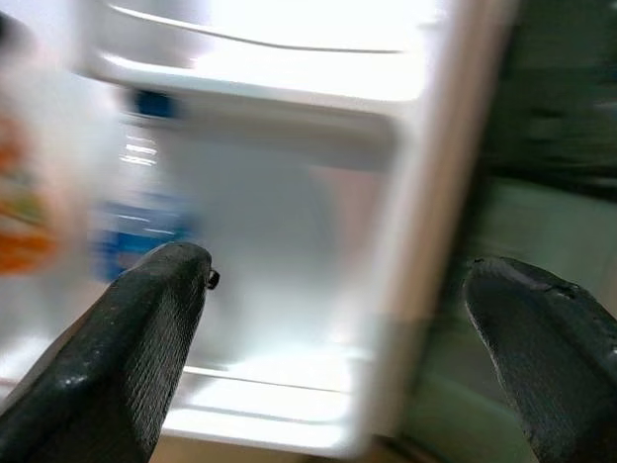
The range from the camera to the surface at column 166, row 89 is 22.8 cm.
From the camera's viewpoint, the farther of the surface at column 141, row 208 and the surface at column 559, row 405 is the surface at column 141, row 208.
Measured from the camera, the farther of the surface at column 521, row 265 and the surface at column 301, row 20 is the surface at column 301, row 20.
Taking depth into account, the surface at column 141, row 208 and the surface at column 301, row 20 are 16.0 cm apart.
